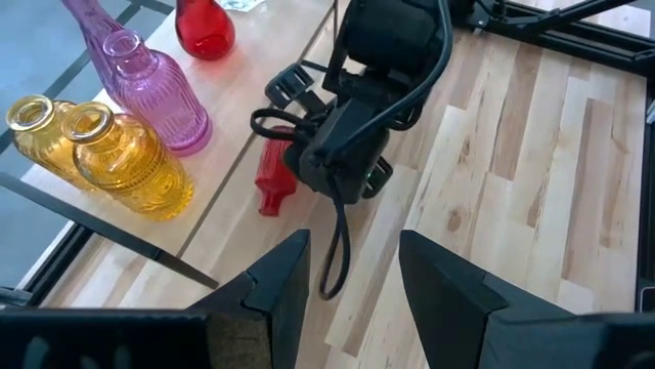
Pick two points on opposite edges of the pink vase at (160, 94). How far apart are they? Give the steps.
True size ≈ 12.4 cm
Edge pixels: (103, 44), (209, 137)
Apparent size = √((209 - 103)² + (137 - 44)²) = 141 px
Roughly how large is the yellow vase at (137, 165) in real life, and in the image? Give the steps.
True size ≈ 12.9 cm
Edge pixels: (65, 118), (190, 200)
Apparent size = √((190 - 65)² + (200 - 118)²) = 149 px
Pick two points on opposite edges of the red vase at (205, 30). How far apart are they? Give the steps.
True size ≈ 6.5 cm
Edge pixels: (176, 30), (233, 30)
Apparent size = 233 - 176 = 57 px
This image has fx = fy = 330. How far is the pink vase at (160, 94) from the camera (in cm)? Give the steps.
Depth = focal length · true size / apparent size = 330 · 12.4 / 141 = 29.0 cm
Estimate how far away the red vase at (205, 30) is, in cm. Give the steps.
Depth = focal length · true size / apparent size = 330 · 6.5 / 57 = 37.6 cm
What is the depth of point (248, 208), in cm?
48.9
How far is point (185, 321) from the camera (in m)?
0.035
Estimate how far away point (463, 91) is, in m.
0.581
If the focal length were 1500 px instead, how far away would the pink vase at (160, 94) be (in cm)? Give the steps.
Depth = focal length · true size / apparent size = 1500 · 12.4 / 141 = 131.9 cm
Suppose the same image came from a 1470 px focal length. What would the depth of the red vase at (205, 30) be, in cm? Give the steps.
Depth = focal length · true size / apparent size = 1470 · 6.5 / 57 = 167.6 cm
